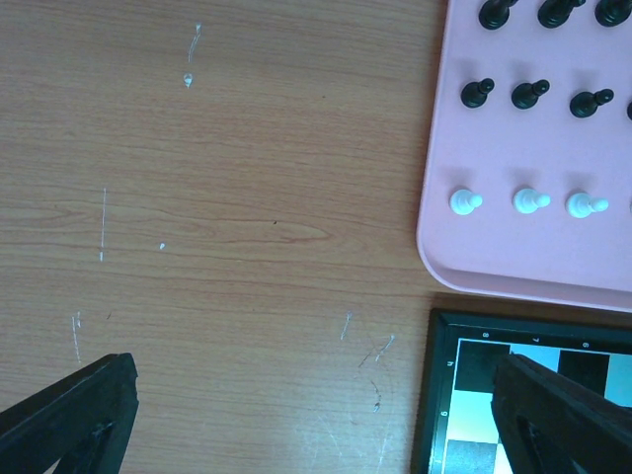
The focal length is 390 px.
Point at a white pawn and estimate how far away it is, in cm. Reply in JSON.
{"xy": [464, 201], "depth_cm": 23.7}
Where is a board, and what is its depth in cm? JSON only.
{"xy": [457, 439], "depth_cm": 23.9}
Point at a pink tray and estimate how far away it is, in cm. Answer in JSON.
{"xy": [497, 148], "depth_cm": 24.4}
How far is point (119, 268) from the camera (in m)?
0.248
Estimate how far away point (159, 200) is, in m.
0.246
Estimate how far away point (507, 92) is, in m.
0.242
